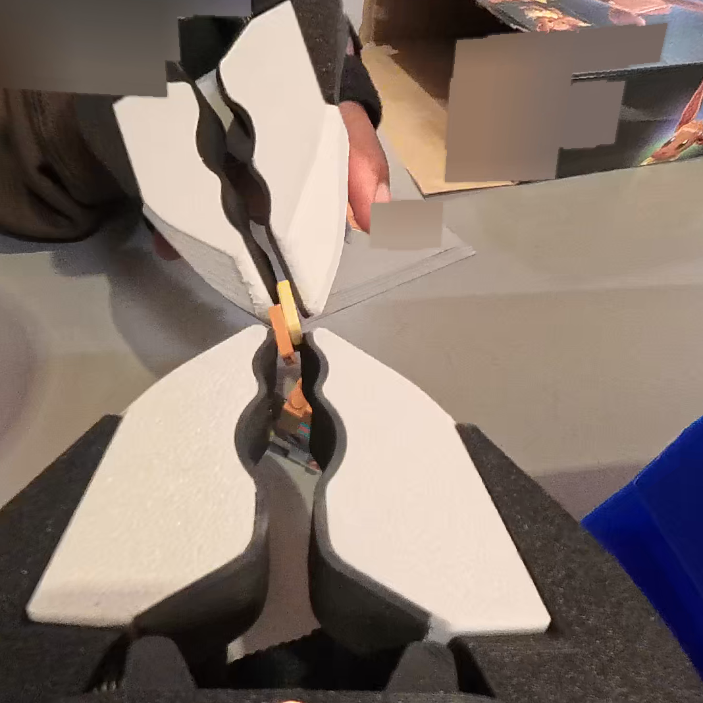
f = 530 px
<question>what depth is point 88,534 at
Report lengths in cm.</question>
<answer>Its depth is about 6.9 centimeters.</answer>
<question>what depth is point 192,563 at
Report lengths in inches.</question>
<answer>2.6 inches from the camera.</answer>
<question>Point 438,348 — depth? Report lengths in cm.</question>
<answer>Roughly 27.9 centimeters from the viewpoint.</answer>
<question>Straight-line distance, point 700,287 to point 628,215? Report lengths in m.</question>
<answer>I'd say 0.072 meters.</answer>
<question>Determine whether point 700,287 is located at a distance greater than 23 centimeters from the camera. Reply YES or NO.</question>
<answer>YES.</answer>
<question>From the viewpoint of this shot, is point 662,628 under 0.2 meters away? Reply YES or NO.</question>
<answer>YES.</answer>
